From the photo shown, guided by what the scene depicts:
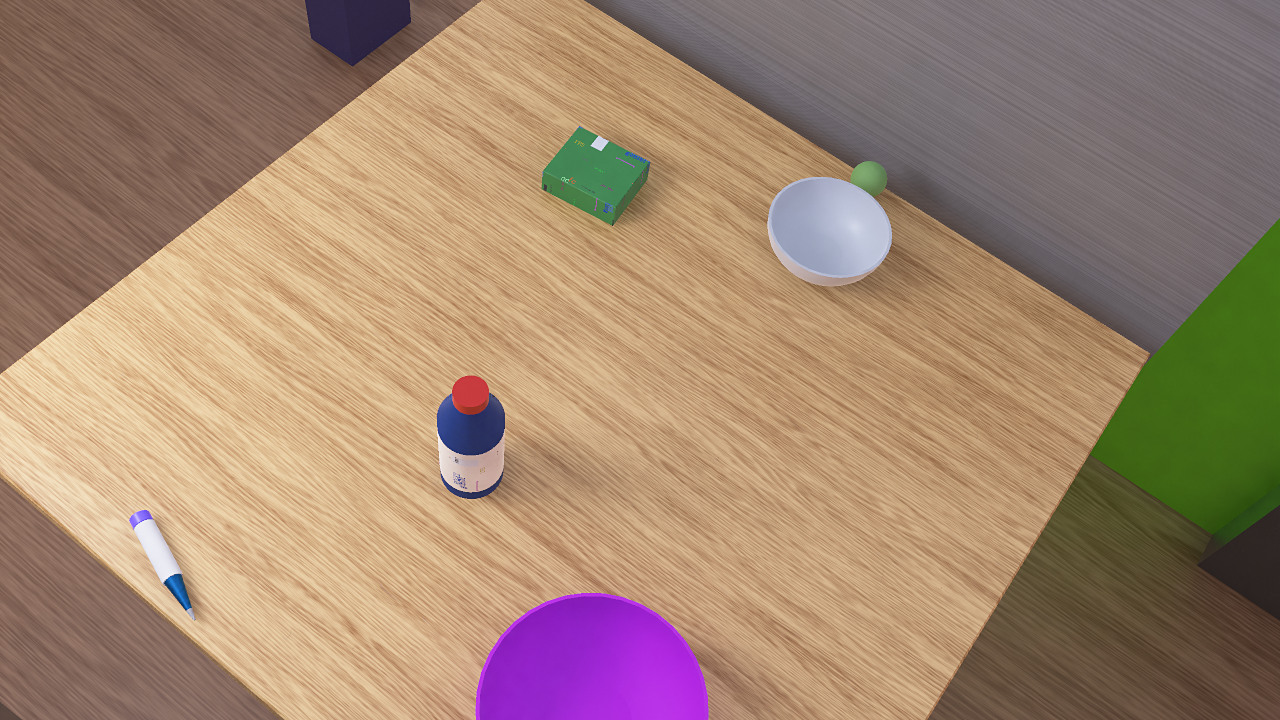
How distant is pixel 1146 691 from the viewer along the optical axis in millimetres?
2080

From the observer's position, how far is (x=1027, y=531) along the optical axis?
1.147m

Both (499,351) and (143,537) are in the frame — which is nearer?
(143,537)

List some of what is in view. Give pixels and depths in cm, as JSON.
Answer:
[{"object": "bowl", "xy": [828, 231], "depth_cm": 130.2}, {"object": "ball", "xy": [869, 177], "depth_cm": 130.7}]

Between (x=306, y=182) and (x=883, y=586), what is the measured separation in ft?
2.342

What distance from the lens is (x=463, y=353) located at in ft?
3.867

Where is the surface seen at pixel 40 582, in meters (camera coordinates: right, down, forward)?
(-0.978, 0.363, 1.964)

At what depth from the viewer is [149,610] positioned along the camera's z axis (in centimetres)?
196.1

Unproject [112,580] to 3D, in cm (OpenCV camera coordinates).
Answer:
(-86.7, 36.3, 197.9)

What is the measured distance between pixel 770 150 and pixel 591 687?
2.114 feet

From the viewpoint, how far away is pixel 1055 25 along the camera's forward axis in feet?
3.729

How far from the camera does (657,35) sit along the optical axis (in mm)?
1488

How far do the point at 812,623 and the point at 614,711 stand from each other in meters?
0.196

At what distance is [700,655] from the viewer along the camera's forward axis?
1.049m

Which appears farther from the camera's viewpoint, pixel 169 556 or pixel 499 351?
pixel 499 351

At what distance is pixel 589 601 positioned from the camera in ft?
3.303

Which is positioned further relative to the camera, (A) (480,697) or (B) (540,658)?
(B) (540,658)

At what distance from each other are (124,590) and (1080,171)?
159.8cm
